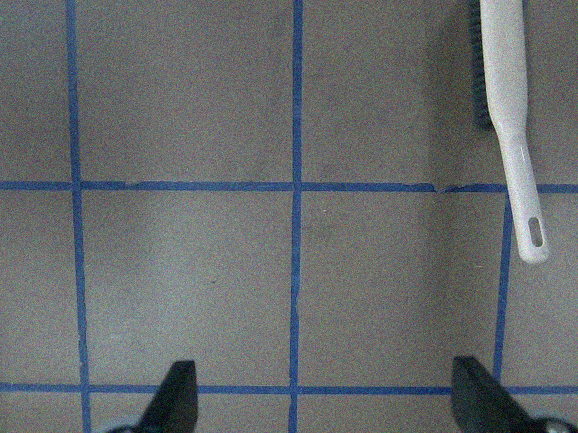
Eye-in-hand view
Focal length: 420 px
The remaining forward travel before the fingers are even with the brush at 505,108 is 10 inches.
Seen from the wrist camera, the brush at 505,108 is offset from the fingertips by 8 inches right.
